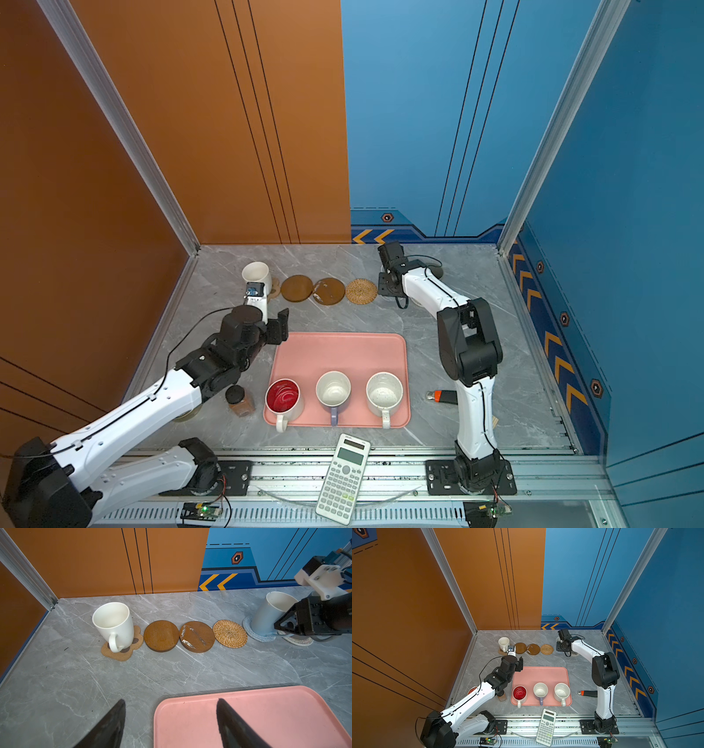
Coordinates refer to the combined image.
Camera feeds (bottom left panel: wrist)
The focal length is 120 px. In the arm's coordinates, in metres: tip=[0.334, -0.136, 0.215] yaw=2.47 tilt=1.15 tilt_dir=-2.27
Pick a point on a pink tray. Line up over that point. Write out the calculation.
Pink tray: pixel (266, 718)
Where the gripper would land: (166, 730)
Error right in the picture ≈ 0.214 m
Error up in the picture ≈ 0.017 m
Picture right, in the arm's axes = (cos(yaw), sin(yaw)) = (cos(2.47), sin(2.47)) = (-0.783, 0.622)
Picture up, in the arm's axes = (-sin(yaw), cos(yaw)) = (-0.622, -0.783)
Move = error right · picture right + error up · picture up = 0.214 · (-0.783, 0.622) + 0.017 · (-0.622, -0.783) = (-0.178, 0.120) m
Target = tip + move = (0.334, -0.136) + (-0.178, 0.120) = (0.156, -0.016) m
Length of the move = √((-0.178)² + 0.120²) = 0.215 m
Lined up before moving (within 0.02 m)? 0.215 ≥ 0.02, so no
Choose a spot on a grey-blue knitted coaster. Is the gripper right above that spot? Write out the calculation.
Grey-blue knitted coaster: pixel (246, 627)
Where the gripper would land: (166, 730)
Error right in the picture ≈ 0.262 m
Error up in the picture ≈ 0.253 m
Picture right, in the arm's axes = (cos(yaw), sin(yaw)) = (cos(2.47), sin(2.47)) = (-0.783, 0.622)
Picture up, in the arm's axes = (-sin(yaw), cos(yaw)) = (-0.622, -0.783)
Move = error right · picture right + error up · picture up = 0.262 · (-0.783, 0.622) + 0.253 · (-0.622, -0.783) = (-0.363, -0.035) m
Target = tip + move = (0.334, -0.136) + (-0.363, -0.035) = (-0.029, -0.171) m
Length of the move = √((-0.363)² + (-0.035)²) = 0.365 m
Lined up (within 0.02 m)? 0.365 ≥ 0.02, so no
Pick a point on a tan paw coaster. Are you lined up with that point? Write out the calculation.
Tan paw coaster: pixel (118, 656)
Where the gripper would land: (166, 730)
Error right in the picture ≈ -0.134 m
Error up in the picture ≈ 0.156 m
Picture right, in the arm's axes = (cos(yaw), sin(yaw)) = (cos(2.47), sin(2.47)) = (-0.783, 0.622)
Picture up, in the arm's axes = (-sin(yaw), cos(yaw)) = (-0.622, -0.783)
Move = error right · picture right + error up · picture up = -0.134 · (-0.783, 0.622) + 0.156 · (-0.622, -0.783) = (0.008, -0.205) m
Target = tip + move = (0.334, -0.136) + (0.008, -0.205) = (0.342, -0.341) m
Length of the move = √(0.008² + (-0.205)²) = 0.205 m
Lined up (within 0.02 m)? 0.205 ≥ 0.02, so no
